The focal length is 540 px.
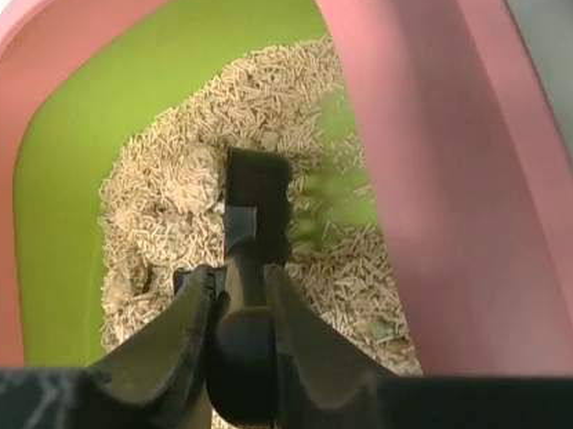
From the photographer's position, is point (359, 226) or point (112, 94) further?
point (112, 94)

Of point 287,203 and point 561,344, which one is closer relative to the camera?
point 561,344

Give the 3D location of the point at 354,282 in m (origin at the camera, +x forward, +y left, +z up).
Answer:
(0.254, -0.031, -0.032)

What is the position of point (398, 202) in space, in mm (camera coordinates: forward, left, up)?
(116, -24, 3)

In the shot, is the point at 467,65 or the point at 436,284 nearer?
the point at 436,284

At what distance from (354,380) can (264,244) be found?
0.14 m

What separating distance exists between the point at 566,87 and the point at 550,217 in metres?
0.10

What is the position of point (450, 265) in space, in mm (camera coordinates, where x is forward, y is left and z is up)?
(113, -34, -11)

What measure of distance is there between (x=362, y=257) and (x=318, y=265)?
2.3 cm

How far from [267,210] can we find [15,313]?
0.558ft

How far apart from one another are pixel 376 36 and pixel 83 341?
10.63 inches

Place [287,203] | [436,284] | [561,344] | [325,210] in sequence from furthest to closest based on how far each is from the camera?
[325,210], [287,203], [561,344], [436,284]

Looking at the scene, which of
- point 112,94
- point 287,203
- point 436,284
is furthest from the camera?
point 112,94

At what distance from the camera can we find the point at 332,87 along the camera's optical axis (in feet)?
0.91

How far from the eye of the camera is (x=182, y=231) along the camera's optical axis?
0.28m

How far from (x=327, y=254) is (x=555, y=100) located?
0.394ft

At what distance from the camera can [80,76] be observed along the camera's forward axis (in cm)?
27.8

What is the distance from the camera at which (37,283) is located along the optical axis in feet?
0.99

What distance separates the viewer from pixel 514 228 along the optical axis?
14.4 centimetres

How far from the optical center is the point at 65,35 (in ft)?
0.74

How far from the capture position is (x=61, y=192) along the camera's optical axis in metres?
0.32

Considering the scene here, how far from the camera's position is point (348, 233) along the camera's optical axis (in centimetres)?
26.6

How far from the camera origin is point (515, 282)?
133 mm
